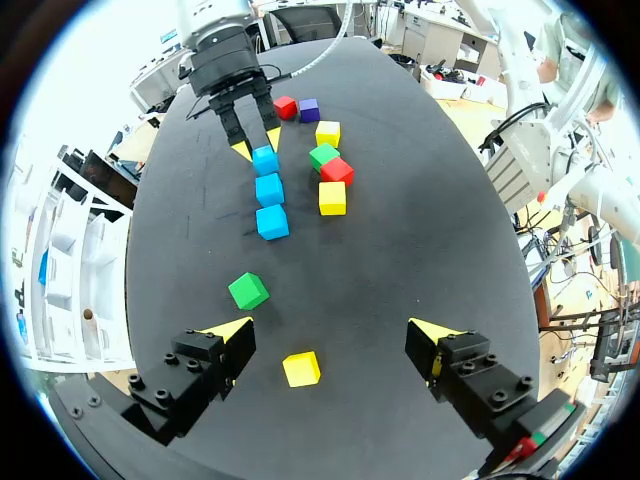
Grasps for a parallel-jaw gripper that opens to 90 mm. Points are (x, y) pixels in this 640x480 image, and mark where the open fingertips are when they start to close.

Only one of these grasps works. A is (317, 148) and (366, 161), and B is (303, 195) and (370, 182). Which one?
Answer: B

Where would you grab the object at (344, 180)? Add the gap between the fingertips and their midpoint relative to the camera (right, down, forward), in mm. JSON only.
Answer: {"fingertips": [[314, 184], [359, 176]], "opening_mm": 60, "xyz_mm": [10, -85, 268]}

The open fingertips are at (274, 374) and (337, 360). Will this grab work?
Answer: Yes

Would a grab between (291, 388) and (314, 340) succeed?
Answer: Yes

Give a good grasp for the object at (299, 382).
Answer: [[282, 370], [326, 361]]

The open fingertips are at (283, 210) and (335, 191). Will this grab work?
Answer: No

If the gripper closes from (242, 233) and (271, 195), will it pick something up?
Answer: No

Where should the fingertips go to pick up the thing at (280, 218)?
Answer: [[255, 232], [296, 220]]

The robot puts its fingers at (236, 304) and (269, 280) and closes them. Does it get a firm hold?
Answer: Yes

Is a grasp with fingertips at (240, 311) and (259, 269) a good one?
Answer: Yes

